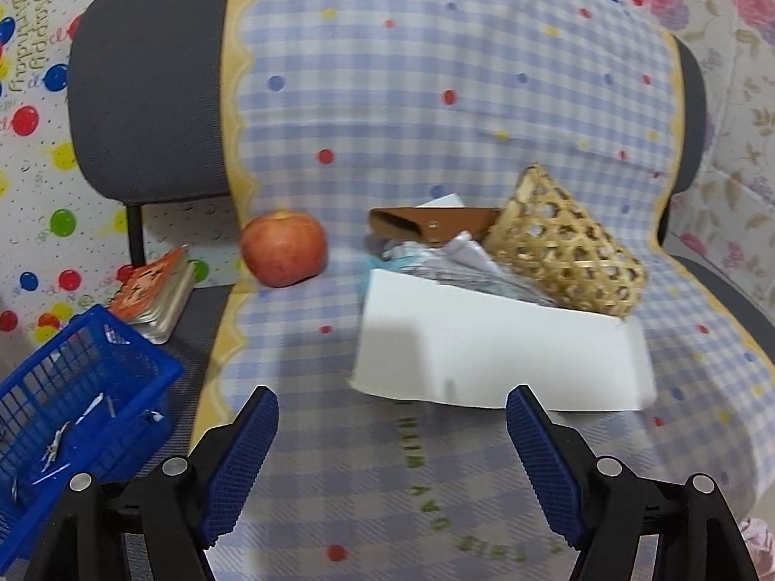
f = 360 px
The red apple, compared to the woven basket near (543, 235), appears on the left side in the image.
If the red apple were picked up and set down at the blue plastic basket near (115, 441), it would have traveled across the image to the left.
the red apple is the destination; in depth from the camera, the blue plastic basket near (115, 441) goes farther
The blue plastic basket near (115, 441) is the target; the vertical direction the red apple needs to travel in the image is down.
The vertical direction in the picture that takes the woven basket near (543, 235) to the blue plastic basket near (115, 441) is down.
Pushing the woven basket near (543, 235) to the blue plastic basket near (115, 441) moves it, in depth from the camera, closer
